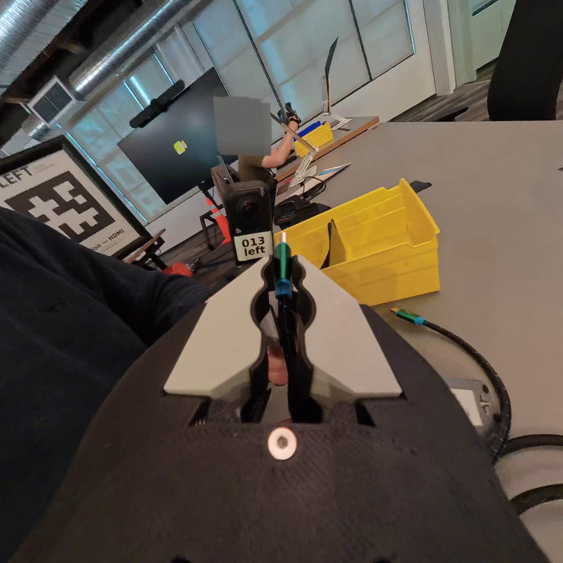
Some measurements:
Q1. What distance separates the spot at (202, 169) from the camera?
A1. 3.41 meters

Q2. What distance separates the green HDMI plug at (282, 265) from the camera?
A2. 0.14 meters

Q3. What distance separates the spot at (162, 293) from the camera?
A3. 0.38 meters

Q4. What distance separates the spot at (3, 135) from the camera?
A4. 3.86 meters

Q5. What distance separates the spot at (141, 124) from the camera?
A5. 3.05 meters

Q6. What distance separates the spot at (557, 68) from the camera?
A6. 0.67 meters

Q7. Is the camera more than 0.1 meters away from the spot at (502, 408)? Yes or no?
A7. Yes

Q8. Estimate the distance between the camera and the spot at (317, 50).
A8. 3.86 meters

